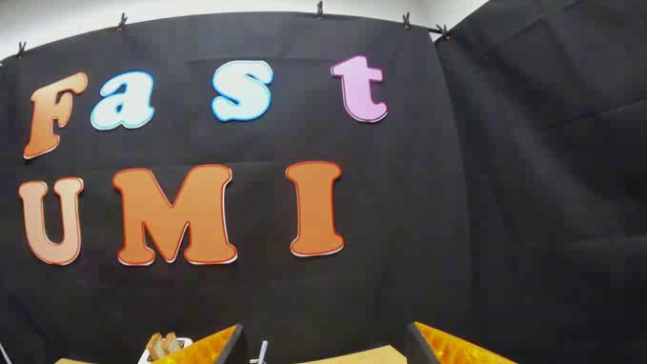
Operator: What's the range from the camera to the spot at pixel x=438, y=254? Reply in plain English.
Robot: 36 inches.
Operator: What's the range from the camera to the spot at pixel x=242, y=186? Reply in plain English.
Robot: 33 inches.
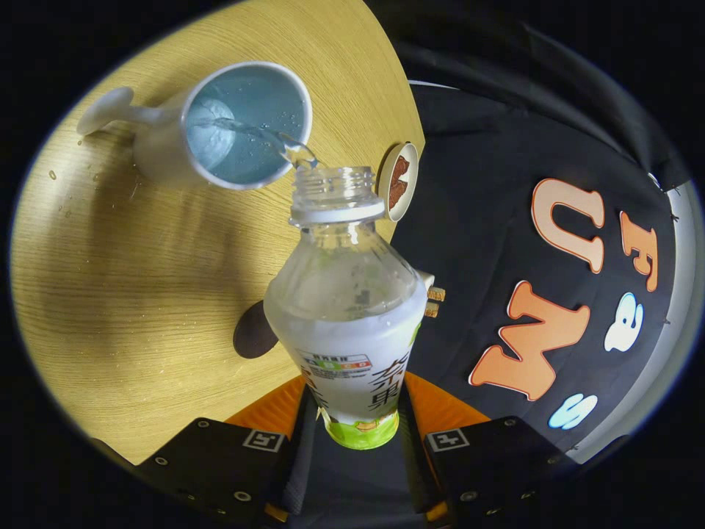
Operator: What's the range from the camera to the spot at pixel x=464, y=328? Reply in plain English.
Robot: 22 inches.
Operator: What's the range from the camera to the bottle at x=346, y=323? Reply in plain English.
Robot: 3 inches.
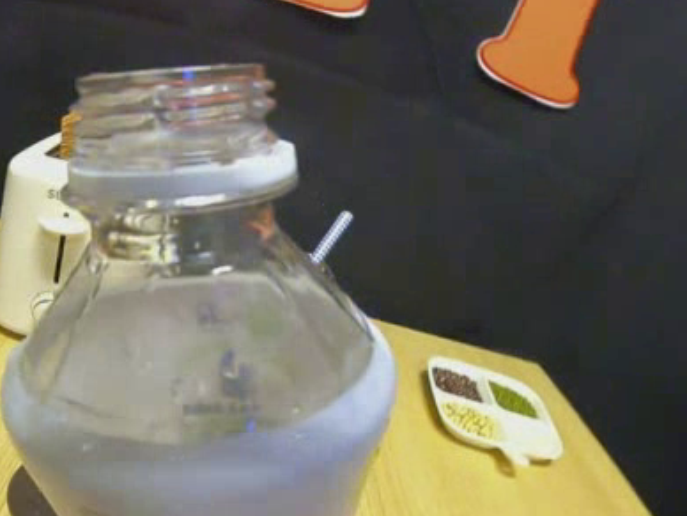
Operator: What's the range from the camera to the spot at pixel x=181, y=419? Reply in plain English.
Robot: 3 inches.
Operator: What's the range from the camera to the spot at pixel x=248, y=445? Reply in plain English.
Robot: 3 inches.
